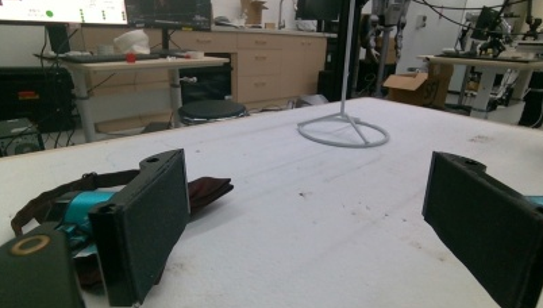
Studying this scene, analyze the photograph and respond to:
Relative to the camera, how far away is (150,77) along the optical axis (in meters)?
2.26

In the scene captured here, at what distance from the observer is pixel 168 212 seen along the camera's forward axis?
0.08 m

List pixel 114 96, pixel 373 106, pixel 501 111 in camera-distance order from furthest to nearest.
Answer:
pixel 501 111 > pixel 114 96 > pixel 373 106

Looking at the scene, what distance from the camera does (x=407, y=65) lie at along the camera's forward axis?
12.725 ft

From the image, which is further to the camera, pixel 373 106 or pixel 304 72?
pixel 304 72

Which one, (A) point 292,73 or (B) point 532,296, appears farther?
(A) point 292,73

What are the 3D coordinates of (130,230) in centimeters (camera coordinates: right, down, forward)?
(-3.1, 1.7, 6.5)

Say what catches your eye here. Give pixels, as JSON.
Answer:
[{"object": "bow tie", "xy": [204, 189]}]

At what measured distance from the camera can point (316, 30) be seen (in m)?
3.51

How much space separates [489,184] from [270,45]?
3165mm

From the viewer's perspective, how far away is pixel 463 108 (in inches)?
92.69

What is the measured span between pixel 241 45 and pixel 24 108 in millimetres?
1825

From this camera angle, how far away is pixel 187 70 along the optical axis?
261.7 cm

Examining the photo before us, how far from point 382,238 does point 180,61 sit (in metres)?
1.51

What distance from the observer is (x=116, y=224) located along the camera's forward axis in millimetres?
62

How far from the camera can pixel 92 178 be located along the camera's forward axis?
0.25 meters

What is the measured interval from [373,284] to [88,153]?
0.34 m

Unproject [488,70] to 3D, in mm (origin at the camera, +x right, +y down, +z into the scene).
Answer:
(1346, -517, 1776)
